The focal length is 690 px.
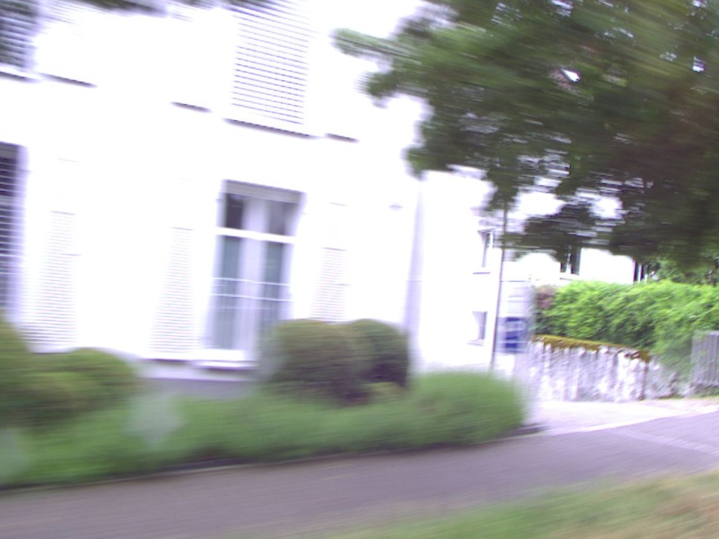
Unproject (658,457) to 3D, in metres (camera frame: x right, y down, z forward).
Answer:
(3.04, 1.84, 6.91)

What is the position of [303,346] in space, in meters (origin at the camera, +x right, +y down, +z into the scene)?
(-0.57, 0.76, 7.01)

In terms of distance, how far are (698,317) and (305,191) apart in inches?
385

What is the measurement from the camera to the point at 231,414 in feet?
20.5

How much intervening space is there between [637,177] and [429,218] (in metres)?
3.57

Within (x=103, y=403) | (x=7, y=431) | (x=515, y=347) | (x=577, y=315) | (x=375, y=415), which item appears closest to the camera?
(x=7, y=431)

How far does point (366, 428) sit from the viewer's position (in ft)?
21.4

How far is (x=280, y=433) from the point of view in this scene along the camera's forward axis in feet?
19.8

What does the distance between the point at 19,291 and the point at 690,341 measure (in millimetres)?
12996

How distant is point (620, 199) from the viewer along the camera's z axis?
632 cm

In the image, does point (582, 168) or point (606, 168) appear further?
point (582, 168)

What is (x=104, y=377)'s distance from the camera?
20.3ft

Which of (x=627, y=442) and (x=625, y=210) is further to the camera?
(x=627, y=442)

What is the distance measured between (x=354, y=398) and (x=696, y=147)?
395 centimetres

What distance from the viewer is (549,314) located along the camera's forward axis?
64.1 feet

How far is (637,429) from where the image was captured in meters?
8.21

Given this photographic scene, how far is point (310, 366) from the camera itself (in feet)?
22.9

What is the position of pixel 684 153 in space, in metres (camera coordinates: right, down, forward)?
(2.70, -0.92, 5.82)

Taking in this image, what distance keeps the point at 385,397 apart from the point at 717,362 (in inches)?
383

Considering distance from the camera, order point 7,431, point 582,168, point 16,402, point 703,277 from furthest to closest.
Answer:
point 703,277 → point 582,168 → point 16,402 → point 7,431

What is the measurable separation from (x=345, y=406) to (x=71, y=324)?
11.3 feet

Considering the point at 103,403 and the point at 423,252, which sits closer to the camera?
the point at 103,403

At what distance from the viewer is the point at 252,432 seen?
19.7 feet
